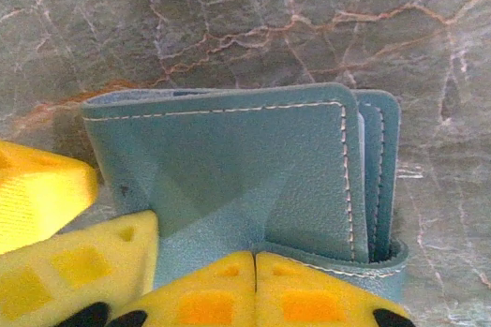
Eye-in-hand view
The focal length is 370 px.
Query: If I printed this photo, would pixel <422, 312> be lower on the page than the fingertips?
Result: yes
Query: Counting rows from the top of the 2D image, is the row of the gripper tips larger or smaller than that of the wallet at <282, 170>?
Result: larger
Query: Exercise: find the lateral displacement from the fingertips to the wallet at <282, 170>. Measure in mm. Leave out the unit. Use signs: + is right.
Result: 5
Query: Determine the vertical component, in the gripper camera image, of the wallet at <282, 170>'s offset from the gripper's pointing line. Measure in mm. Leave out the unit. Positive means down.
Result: -28
